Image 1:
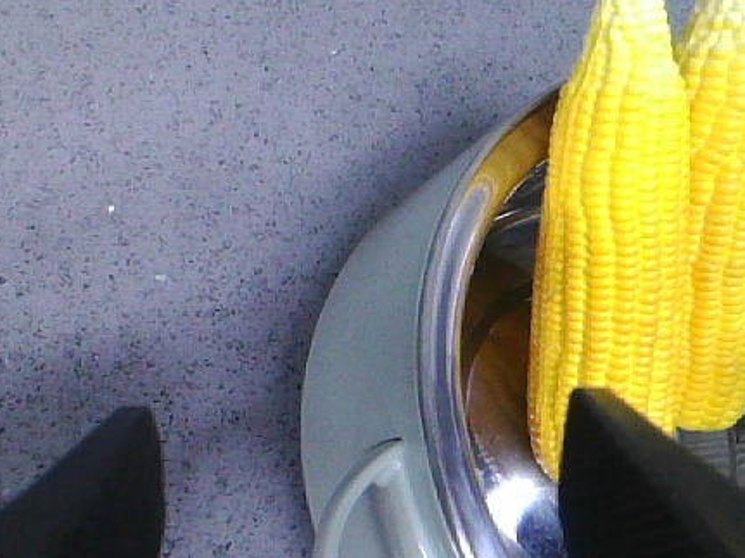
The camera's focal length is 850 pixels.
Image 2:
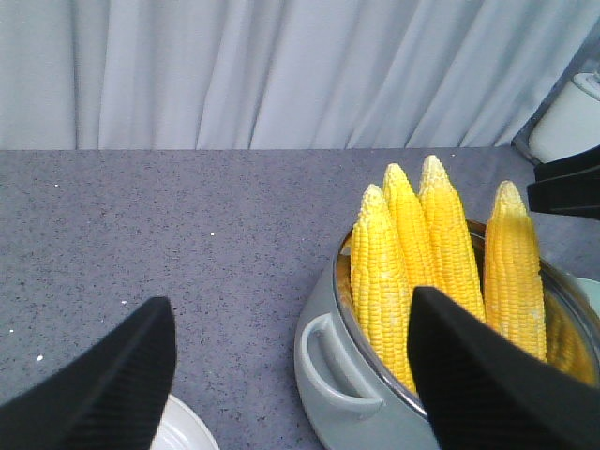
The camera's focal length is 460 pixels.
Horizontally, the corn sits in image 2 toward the right.
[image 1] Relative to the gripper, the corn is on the right.
